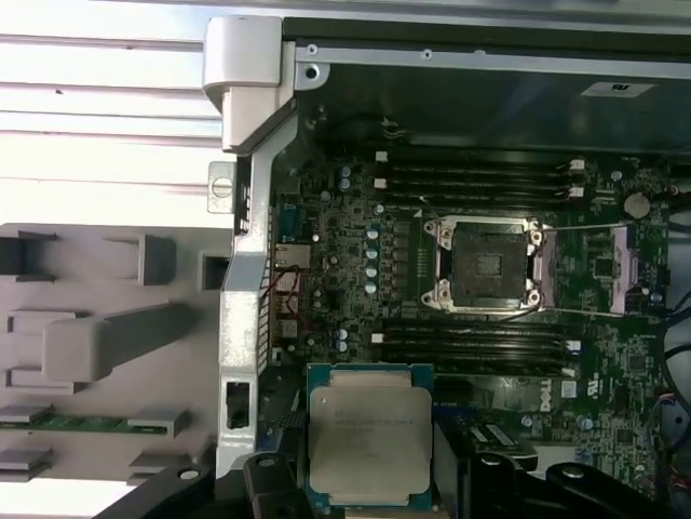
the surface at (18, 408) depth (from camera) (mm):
336
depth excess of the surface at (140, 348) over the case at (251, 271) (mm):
76
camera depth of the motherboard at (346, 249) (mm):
337
